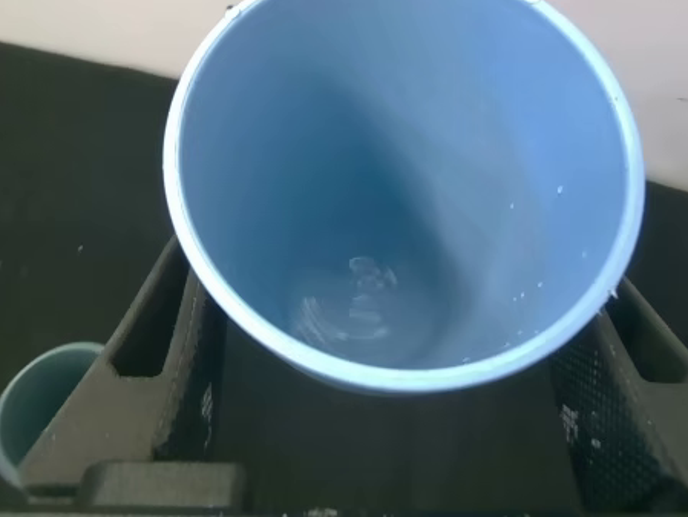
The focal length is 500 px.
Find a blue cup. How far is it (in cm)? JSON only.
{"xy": [416, 97], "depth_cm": 12.5}
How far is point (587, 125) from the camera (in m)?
0.096
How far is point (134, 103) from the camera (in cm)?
49.7
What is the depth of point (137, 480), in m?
0.065
